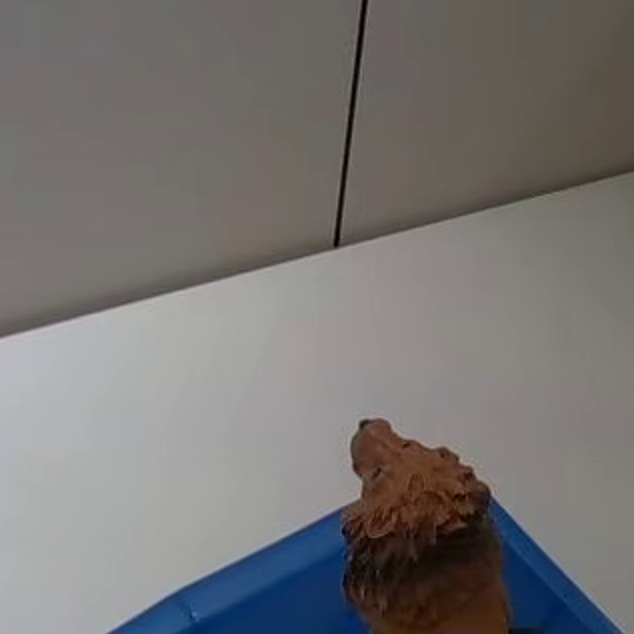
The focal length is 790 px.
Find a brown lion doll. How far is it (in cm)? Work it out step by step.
Pixel: (425, 565)
Edges: (369, 629), (506, 614)
Size in the image = sqrt((506 - 369)**2 + (629 - 614)**2) = 138 px
Physical size ~ 2.9 cm
Depth = focal length * physical size / size in the image = 790 * 2.9 / 138 = 16.6 cm
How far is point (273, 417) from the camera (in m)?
0.437
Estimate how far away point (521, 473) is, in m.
0.439
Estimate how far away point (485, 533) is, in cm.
16.4
